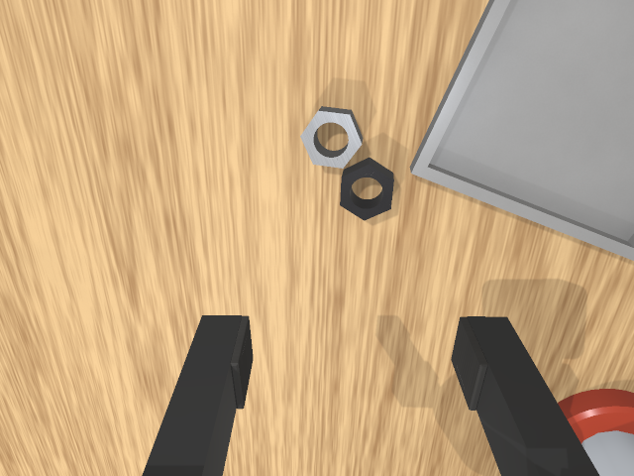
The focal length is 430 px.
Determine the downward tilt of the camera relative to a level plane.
63°
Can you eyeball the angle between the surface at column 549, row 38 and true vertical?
90°
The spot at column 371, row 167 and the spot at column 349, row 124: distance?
1in
